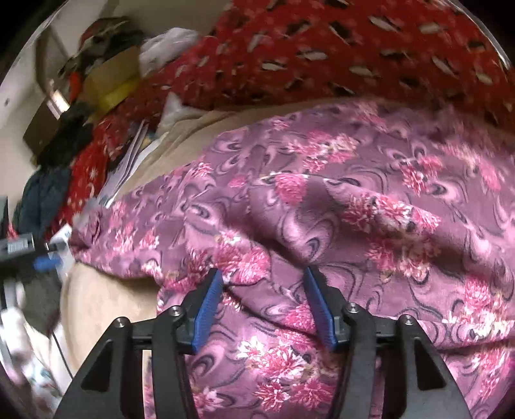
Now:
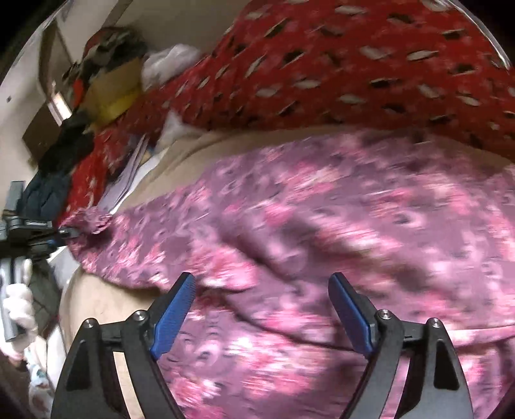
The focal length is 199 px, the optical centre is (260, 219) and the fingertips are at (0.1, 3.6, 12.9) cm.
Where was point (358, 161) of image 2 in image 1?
[379, 129]
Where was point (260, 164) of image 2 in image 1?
[267, 134]
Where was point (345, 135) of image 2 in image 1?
[360, 104]
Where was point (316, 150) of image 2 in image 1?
[330, 117]
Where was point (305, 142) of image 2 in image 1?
[317, 110]
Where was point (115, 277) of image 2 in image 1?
[107, 267]
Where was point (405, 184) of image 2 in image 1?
[433, 152]
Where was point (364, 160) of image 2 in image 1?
[385, 128]
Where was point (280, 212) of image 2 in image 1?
[295, 184]
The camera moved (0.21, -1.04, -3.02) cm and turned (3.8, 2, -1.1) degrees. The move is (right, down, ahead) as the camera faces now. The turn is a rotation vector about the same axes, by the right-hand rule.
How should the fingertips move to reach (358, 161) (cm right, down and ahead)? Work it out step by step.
Match in image 1: (379, 129)
Lens distortion: too large to triangulate
Depth by eye ≈ 18.9 cm
Right of the camera ≈ 10.5 cm
Down from the camera ≈ -6.2 cm
From the fingertips = (right, down, depth) - fingertips = (10.5, -6.2, 18.9) - (0.1, 3.6, 12.9) = (10.4, -9.8, 6.0) cm
If I closed now, would that point be between the fingertips? no
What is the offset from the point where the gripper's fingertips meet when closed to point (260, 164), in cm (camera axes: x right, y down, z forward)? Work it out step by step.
Match in image 1: (267, 134)
Lens distortion: too large to triangulate
Depth by eye ≈ 24.3 cm
Right of the camera ≈ 0.0 cm
Down from the camera ≈ -6.9 cm
From the fingertips = (right, down, depth) - fingertips = (0.0, -6.9, 24.3) - (0.1, 3.6, 12.9) = (-0.1, -10.5, 11.4) cm
If I closed now, would that point be between the fingertips? no
